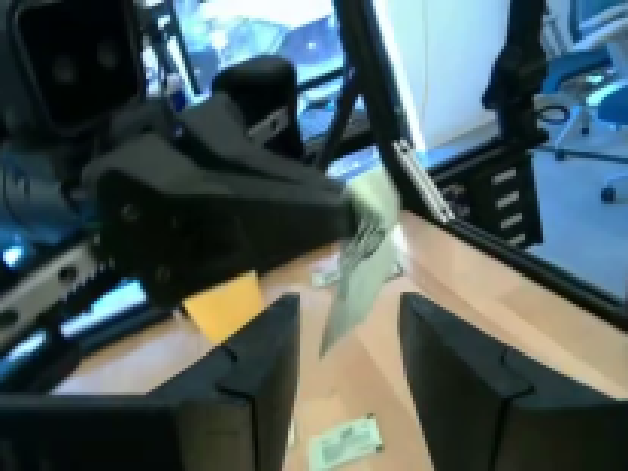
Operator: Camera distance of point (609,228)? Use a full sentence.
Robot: The camera is separated from point (609,228) by 1.931 metres.
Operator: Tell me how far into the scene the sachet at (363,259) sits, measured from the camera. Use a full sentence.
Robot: The distance between the lens and the sachet at (363,259) is 0.126 metres.
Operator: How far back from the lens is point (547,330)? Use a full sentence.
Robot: The distance between the lens and point (547,330) is 0.379 metres.
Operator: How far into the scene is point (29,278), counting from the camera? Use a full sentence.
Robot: The camera is separated from point (29,278) by 0.131 metres.
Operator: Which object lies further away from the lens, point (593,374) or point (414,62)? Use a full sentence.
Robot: In this photo, of point (593,374) and point (414,62), the more distant one is point (414,62).
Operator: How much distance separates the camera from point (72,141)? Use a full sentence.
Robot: The distance from the camera to point (72,141) is 0.168 metres.
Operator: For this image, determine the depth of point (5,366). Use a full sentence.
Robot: The camera is separated from point (5,366) by 0.131 metres.
